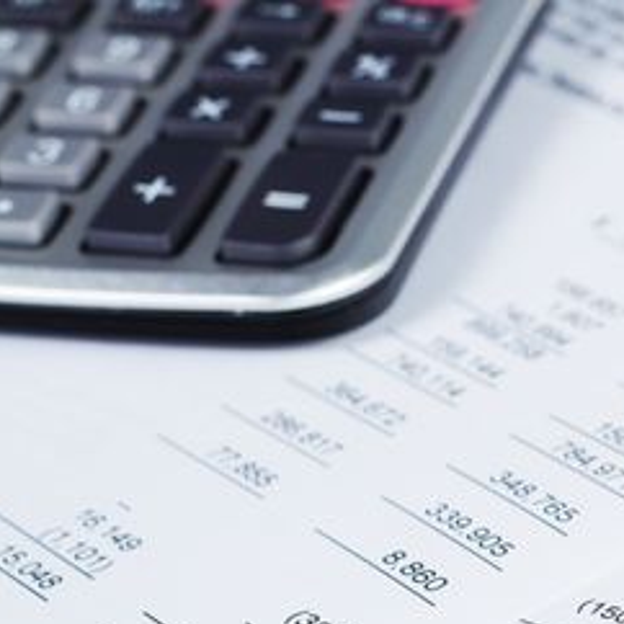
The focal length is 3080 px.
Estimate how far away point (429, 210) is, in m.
0.546
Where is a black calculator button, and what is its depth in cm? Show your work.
Position in the image: (158, 199)
Edge pixels: (86, 248), (220, 148)
Size in the image = √((220 - 86)² + (248 - 148)²) = 167 px
Real size ≈ 2.9 cm
Depth = focal length × real size / size in the image = 3080 × 2.9 / 167 = 53.5 cm
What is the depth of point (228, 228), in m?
0.532
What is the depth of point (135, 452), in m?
0.514
